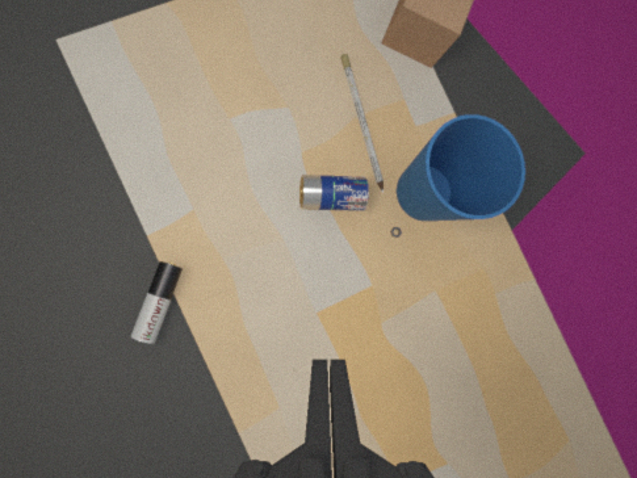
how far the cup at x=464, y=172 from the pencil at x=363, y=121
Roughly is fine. As the crow flies, the cup at x=464, y=172 to the pencil at x=363, y=121 is 11cm.
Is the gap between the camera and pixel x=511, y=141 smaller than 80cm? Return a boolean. True
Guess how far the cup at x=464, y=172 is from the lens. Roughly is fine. The range from the camera to the cup at x=464, y=172 is 43cm.
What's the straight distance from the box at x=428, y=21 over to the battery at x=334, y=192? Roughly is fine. The distance from the box at x=428, y=21 to the battery at x=334, y=192 is 18cm.
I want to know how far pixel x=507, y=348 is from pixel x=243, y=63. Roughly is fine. In the real scene, pixel x=507, y=348 and pixel x=243, y=63 are separated by 39cm, point to point.
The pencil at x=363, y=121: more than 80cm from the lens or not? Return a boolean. False
